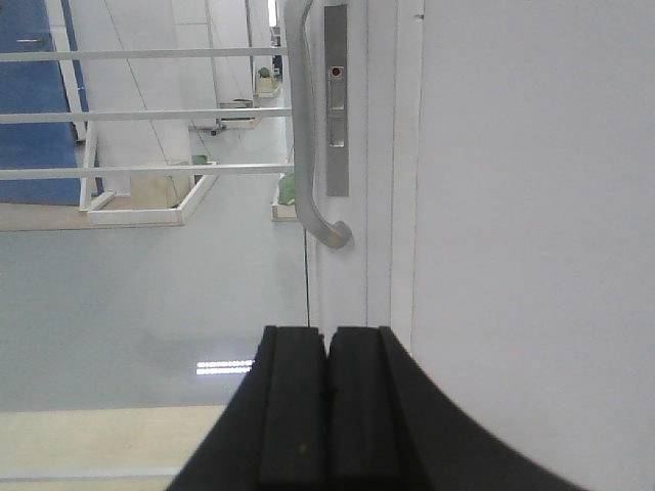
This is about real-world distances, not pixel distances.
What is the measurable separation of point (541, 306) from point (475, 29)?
0.351 meters

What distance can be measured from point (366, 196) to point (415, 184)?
0.200 ft

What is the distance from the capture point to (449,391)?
68.5cm

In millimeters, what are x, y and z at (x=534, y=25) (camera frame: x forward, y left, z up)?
(530, -213, 213)

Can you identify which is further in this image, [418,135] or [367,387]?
[418,135]

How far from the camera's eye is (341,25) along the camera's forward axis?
52.2cm

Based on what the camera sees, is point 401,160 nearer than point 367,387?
No

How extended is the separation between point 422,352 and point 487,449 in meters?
0.611

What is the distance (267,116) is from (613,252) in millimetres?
426

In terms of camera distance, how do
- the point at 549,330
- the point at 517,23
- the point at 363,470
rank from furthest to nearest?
the point at 549,330
the point at 517,23
the point at 363,470

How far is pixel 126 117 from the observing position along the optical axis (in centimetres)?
55.9

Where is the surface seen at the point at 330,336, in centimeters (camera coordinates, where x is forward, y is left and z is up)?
(64.0, -0.1, -13.5)

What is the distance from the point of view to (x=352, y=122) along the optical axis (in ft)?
1.828

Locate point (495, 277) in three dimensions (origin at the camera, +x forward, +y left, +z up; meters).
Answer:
(0.633, -0.207, -0.060)

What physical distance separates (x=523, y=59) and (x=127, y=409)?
143.1 cm

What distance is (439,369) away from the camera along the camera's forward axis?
68.0cm

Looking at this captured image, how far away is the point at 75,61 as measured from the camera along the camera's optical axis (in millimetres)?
521

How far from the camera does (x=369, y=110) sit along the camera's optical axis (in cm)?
56.2

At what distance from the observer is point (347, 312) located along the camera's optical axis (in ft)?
2.108

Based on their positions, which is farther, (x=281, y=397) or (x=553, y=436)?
(x=553, y=436)

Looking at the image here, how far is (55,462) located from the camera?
132.0cm

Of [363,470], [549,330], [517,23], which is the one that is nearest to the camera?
[363,470]

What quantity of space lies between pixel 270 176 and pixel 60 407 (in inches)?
52.94
